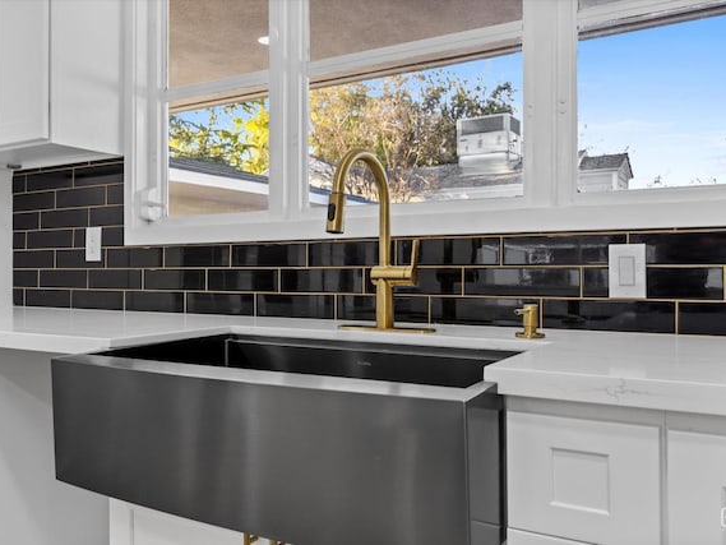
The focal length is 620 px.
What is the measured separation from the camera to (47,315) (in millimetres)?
1955

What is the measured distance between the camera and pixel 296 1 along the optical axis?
1924 mm

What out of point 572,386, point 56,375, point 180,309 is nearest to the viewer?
point 572,386

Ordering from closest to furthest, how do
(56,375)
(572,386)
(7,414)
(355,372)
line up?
(572,386) < (56,375) < (355,372) < (7,414)

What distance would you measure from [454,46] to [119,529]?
4.66 feet

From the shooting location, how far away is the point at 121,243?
2189mm

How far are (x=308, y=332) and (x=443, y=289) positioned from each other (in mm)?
395

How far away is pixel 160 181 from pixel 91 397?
52.0 inches

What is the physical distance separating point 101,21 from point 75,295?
984 mm

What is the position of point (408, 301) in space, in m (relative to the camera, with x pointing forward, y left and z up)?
(1.68, -0.12, -0.08)

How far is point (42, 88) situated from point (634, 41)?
1702 millimetres

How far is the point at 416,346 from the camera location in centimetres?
133

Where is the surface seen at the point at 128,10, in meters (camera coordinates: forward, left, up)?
(2.17, 0.82, 0.92)

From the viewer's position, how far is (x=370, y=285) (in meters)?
1.72

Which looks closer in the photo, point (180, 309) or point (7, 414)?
point (7, 414)

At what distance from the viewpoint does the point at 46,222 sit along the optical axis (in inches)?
94.7

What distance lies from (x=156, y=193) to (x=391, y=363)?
4.05ft

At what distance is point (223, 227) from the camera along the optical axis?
6.48 ft

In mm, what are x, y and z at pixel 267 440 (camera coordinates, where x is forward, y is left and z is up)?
(844, 130, -230)

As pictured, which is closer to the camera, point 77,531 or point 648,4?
point 648,4

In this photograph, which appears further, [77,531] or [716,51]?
[77,531]

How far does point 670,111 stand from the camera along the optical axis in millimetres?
1427

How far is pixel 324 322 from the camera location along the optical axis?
1716 mm
